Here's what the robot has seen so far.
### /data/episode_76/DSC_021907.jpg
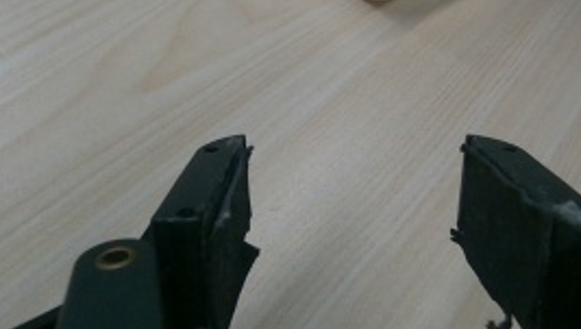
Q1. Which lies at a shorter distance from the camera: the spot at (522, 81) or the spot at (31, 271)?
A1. the spot at (31, 271)

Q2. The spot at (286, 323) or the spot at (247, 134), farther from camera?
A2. the spot at (247, 134)

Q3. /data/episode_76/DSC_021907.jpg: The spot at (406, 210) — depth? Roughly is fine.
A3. 7 inches

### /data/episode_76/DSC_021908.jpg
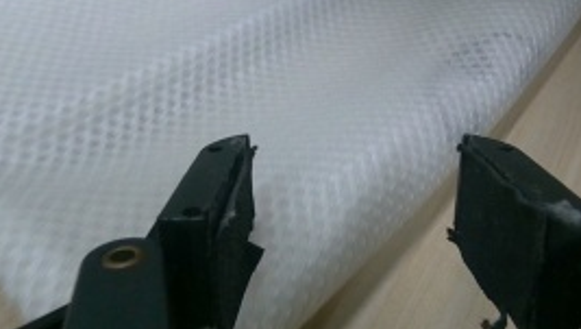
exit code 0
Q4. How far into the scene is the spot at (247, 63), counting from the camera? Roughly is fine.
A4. 7 inches

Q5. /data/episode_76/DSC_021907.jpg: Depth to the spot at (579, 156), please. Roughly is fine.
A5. 7 inches

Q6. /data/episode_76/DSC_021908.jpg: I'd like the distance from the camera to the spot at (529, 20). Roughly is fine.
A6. 7 inches

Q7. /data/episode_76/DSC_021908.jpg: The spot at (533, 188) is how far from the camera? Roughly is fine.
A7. 3 inches

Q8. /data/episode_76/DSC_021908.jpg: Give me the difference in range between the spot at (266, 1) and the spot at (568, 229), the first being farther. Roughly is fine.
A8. 5 inches

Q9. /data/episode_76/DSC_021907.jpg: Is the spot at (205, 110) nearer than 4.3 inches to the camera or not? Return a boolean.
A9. false

